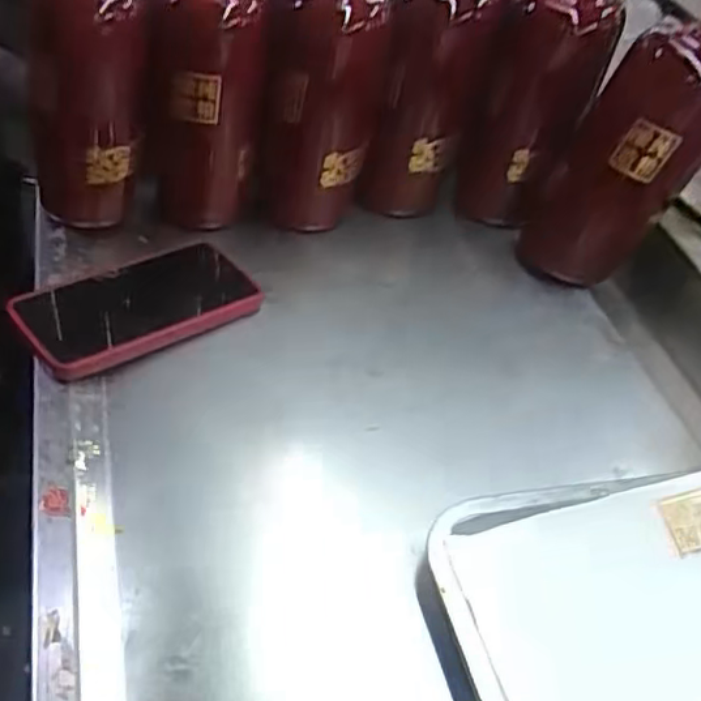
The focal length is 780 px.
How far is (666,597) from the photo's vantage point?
0.430 metres

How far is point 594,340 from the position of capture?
0.620 m

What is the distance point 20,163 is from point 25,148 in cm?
3.2

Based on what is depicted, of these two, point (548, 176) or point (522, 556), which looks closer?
point (522, 556)

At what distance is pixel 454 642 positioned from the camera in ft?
1.266

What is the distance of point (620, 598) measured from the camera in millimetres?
422

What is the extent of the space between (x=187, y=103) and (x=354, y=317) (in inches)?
7.68

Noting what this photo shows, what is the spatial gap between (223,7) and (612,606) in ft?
1.458

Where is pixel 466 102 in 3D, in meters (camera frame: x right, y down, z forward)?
(0.085, -0.190, 0.690)

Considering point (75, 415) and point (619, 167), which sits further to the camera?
point (619, 167)

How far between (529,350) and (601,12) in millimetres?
246

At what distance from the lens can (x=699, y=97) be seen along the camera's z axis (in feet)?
1.961

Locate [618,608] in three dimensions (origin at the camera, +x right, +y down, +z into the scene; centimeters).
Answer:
(13.5, 13.5, 41.7)

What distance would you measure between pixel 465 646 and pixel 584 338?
301mm

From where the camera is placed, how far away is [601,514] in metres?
0.453

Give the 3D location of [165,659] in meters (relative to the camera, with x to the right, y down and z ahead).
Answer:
(-0.089, 0.150, 0.354)

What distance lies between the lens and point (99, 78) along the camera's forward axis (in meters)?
0.682

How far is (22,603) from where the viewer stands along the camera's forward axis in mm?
1071

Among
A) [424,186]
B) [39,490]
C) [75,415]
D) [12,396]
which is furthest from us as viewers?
[12,396]

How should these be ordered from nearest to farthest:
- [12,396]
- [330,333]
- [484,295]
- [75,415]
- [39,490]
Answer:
[39,490] < [75,415] < [330,333] < [484,295] < [12,396]

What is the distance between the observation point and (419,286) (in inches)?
25.27

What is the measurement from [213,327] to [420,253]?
197mm

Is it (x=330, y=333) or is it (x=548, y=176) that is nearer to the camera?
(x=330, y=333)
